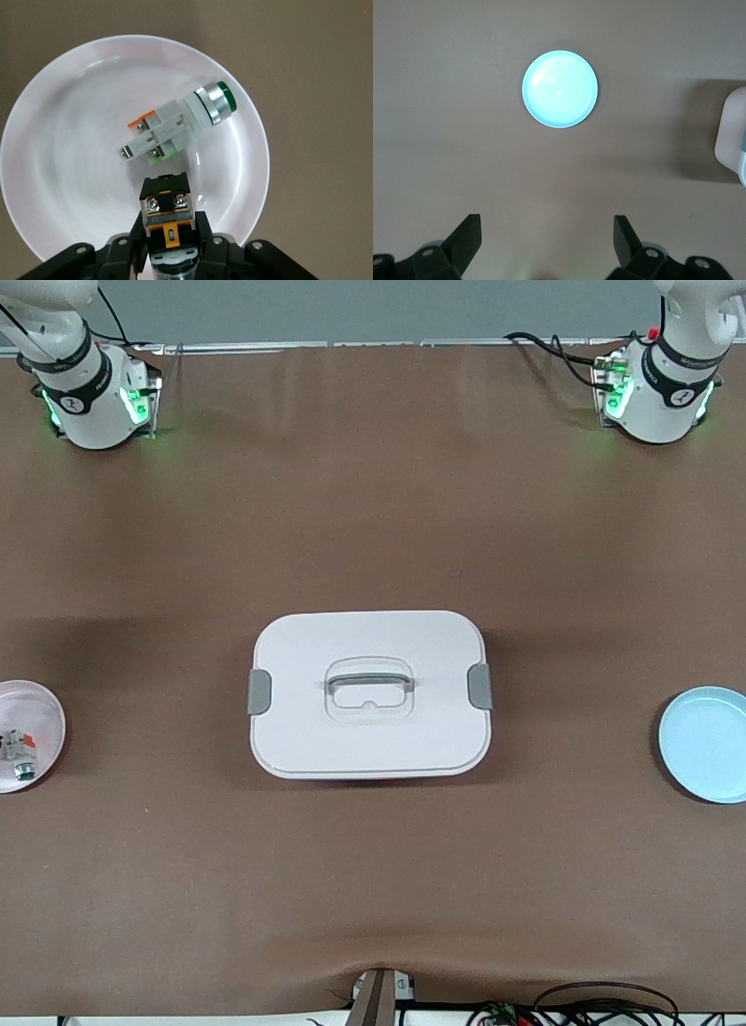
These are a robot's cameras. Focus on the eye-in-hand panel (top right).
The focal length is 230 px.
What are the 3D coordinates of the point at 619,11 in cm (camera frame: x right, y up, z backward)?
(13.7, 30.7, -52.8)

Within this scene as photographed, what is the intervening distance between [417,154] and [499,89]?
30.3cm

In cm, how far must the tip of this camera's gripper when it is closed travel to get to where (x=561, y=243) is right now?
54.6

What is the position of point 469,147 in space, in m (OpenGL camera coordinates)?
(-0.253, -0.013, -0.621)

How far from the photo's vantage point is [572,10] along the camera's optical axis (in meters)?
0.54

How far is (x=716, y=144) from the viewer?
0.55 metres

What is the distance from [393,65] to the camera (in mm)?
592

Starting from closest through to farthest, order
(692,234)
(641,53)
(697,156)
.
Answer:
1. (641,53)
2. (697,156)
3. (692,234)

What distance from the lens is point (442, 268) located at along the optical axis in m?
0.09

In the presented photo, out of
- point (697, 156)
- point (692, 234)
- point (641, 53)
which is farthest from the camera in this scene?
point (692, 234)

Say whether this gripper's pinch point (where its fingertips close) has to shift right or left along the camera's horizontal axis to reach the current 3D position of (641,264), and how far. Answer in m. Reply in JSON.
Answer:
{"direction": "right", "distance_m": 0.045}

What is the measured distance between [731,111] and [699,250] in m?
0.39

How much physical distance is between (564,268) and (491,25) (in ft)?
2.30

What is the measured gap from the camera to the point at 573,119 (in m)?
0.58

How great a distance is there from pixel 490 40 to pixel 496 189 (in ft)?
1.31

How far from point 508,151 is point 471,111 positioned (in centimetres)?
14.5

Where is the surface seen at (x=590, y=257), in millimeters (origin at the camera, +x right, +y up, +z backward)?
(85, -336, -660)

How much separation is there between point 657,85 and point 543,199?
0.42 metres

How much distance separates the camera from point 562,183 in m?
0.62

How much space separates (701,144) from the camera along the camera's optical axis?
22.55 inches

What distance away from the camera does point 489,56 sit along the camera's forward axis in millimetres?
570

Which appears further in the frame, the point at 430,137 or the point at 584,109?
the point at 430,137

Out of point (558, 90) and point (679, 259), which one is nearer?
point (558, 90)

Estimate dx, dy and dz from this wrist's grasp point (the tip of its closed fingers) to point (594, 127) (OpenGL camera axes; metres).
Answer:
(0.095, 0.101, -0.421)

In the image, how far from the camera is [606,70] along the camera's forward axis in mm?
556

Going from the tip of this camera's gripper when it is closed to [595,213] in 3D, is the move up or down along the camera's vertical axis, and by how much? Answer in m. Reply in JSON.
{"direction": "down", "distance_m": 0.137}
